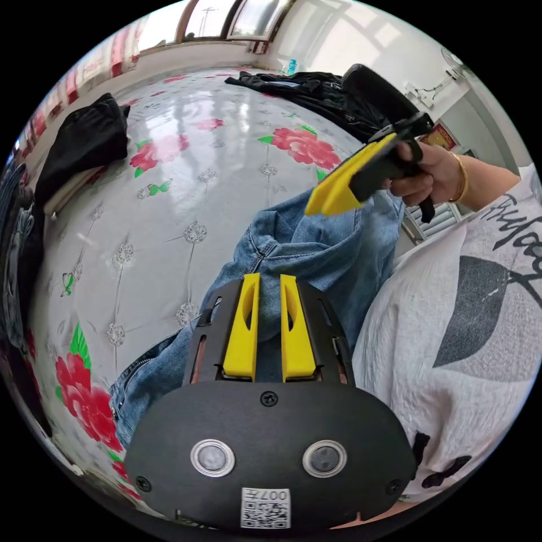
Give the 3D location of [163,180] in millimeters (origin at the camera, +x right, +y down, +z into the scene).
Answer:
(-209, -182, 227)

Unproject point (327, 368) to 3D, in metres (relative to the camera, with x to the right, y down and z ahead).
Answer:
(0.024, 0.041, 0.061)

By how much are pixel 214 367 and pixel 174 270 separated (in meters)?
0.187

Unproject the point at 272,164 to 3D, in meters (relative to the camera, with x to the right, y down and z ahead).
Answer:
(0.000, -0.243, 0.295)

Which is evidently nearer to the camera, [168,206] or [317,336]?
[317,336]

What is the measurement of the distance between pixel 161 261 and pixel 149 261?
0.019m

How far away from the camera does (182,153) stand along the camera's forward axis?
0.251 meters

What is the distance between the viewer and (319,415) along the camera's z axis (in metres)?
0.040

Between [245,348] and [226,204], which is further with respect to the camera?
[226,204]

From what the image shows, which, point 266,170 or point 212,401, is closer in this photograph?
point 212,401

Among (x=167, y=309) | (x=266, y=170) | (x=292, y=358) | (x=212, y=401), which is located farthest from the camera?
(x=266, y=170)

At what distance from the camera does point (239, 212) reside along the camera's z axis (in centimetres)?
24.6

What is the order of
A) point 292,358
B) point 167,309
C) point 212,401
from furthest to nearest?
point 167,309
point 292,358
point 212,401

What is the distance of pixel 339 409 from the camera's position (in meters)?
0.042

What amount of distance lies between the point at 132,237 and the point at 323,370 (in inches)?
11.74

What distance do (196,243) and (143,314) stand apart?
130 millimetres

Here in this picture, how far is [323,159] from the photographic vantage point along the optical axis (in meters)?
0.346

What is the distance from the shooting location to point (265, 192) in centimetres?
26.9

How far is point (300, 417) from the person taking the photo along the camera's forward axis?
40mm

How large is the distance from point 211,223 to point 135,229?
0.133 metres

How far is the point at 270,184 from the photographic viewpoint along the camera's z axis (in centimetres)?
27.7

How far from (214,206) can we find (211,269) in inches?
4.23

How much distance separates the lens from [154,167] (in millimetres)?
227
